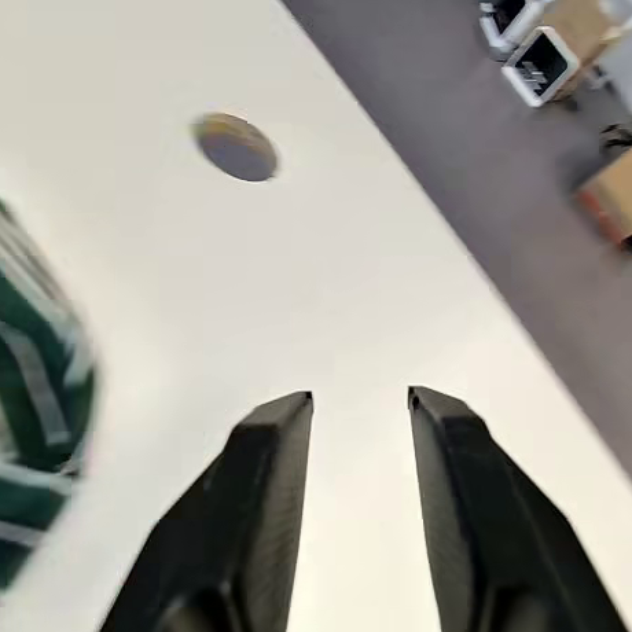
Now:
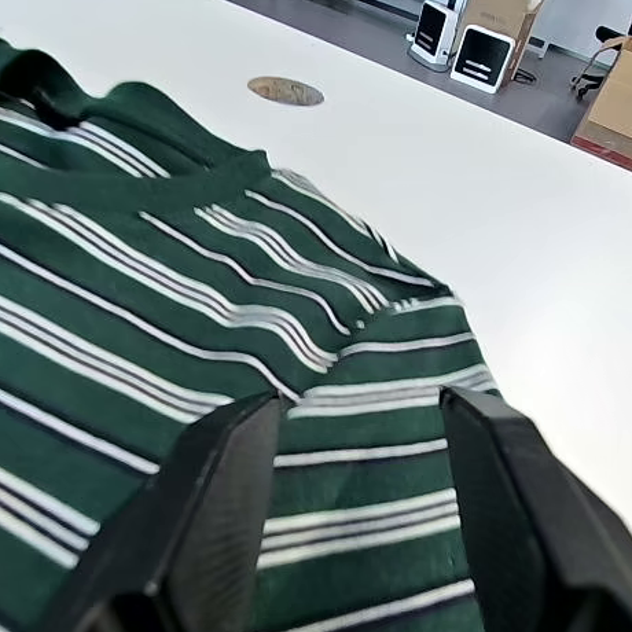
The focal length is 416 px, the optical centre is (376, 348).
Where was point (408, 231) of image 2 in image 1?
[298, 363]
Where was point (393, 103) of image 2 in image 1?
[368, 181]
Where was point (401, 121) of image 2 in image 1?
[364, 209]
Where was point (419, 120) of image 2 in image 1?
[384, 213]
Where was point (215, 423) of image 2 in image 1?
on the gripper
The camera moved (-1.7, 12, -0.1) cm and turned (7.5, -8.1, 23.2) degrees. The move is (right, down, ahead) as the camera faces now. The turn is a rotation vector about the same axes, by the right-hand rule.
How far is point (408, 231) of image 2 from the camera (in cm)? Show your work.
Match in image 1: (298, 363)
Lens distortion: small
With the camera's turn undone = (298, 363) rotated by (-7.5, 8.1, -23.2) degrees = (378, 434)
Shift in y = 434 - 231 = 203 px
Pixels from centre = 434 - 348 = 86 px
Depth = (focal length * move down - pixels from centre * move ahead) / shift = (416 * 12 - 86 * (-0.1)) / 203 = (4992 - (-8.6)) / 203 = 5000.6 / 203 = 24.6 cm
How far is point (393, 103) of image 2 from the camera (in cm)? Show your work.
Match in image 1: (368, 181)
Lens distortion: small
With the camera's turn undone = (368, 181) rotated by (-7.5, 8.1, -23.2) degrees = (373, 245)
Shift in y = 245 - 103 = 142 px
Pixels from centre = 245 - 348 = -103 px
Depth = (focal length * move down - pixels from centre * move ahead) / shift = (416 * 12 - (-103) * (-0.1)) / 142 = (4992 - 10.3) / 142 = 4981.7 / 142 = 35.1 cm
